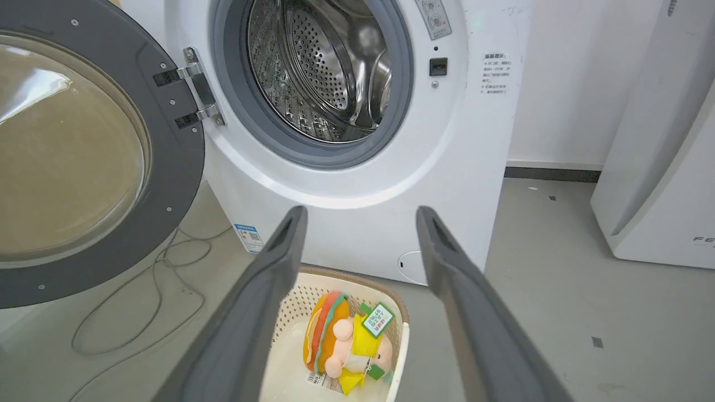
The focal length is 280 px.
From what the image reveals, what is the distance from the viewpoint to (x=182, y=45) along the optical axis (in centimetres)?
45.6

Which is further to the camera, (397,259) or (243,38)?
(397,259)

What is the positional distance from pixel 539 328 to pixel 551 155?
1.772ft

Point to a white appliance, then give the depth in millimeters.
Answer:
(659,167), 482 millimeters

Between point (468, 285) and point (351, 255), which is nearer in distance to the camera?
point (468, 285)

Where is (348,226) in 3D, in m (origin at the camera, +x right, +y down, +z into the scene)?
(-0.013, 0.060, 0.562)

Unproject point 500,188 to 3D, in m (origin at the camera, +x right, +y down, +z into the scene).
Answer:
(0.215, -0.014, 0.405)

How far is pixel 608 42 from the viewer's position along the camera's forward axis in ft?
2.03

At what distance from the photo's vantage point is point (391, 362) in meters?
0.46

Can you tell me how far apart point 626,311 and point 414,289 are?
41.8cm

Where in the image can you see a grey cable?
(134, 312)

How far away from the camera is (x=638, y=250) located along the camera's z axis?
1.860 ft

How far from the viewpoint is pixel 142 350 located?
23.86 inches

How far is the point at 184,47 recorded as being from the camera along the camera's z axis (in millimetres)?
458

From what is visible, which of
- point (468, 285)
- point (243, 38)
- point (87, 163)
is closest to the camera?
point (468, 285)

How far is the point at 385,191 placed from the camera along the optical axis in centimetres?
49.2

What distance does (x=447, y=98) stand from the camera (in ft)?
1.21

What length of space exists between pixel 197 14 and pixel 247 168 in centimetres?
27.2

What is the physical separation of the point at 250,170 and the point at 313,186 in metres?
0.14
